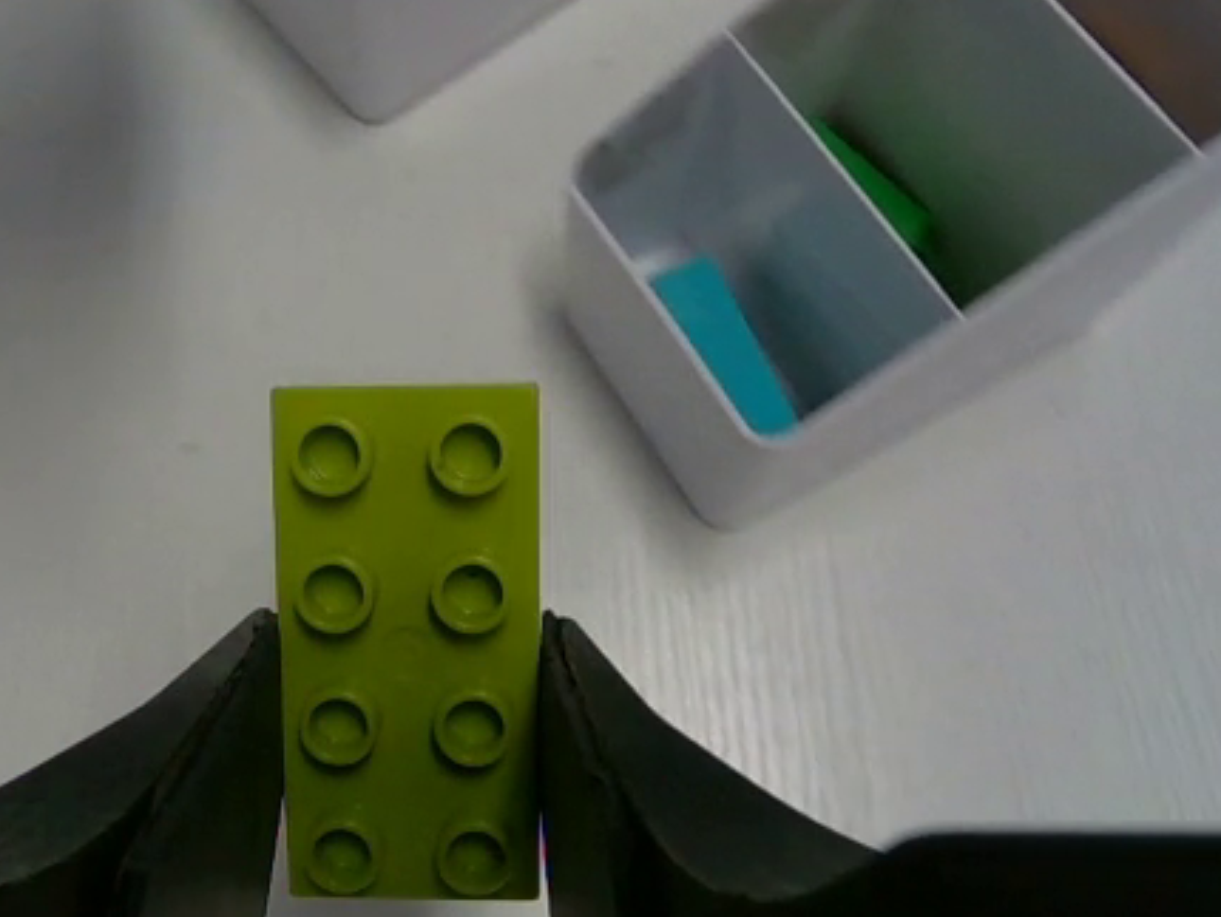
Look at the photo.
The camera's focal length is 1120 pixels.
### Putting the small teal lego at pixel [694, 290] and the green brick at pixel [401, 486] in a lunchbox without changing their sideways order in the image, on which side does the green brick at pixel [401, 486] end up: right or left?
Left

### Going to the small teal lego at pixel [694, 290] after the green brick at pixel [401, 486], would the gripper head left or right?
Right

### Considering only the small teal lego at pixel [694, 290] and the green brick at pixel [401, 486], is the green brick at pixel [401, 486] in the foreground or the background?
The foreground

